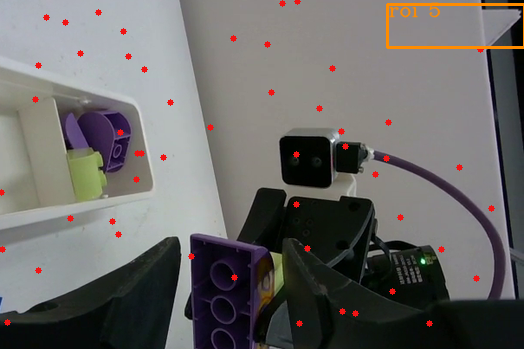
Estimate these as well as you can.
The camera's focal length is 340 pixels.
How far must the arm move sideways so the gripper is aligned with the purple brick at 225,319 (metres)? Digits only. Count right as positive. -0.004
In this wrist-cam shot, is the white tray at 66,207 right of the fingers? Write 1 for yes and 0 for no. 0
